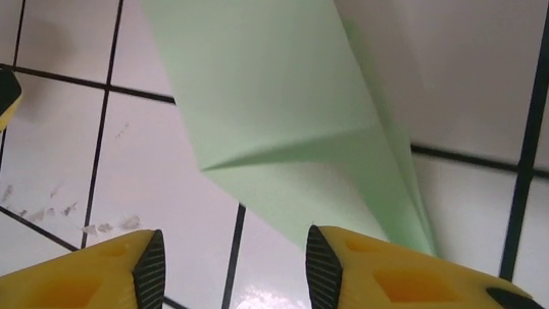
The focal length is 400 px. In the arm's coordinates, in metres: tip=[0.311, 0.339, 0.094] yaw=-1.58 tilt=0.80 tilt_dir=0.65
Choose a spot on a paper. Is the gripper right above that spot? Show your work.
Paper: pixel (290, 131)
Spot straight below the gripper: (342, 209)
Gap right in the image ≈ -0.020 m
Gap up in the image ≈ 0.032 m
Image right, in the arm's axes = (cos(yaw), sin(yaw)) = (cos(-1.58), sin(-1.58)) = (-0.009, -1.000)
Image up, in the arm's axes = (-sin(yaw), cos(yaw)) = (1.000, -0.009)
Move = gap right × image right + gap up × image up = -0.020 × (-0.009, -1.000) + 0.032 × (1.000, -0.009) = (0.032, 0.020) m
Goal = tip + move = (0.311, 0.339) + (0.032, 0.020) = (0.343, 0.359) m
Length of the move = √(0.032² + 0.020²) = 0.038 m
Lined up (within 0.02 m)? 0.038 ≥ 0.02, so no
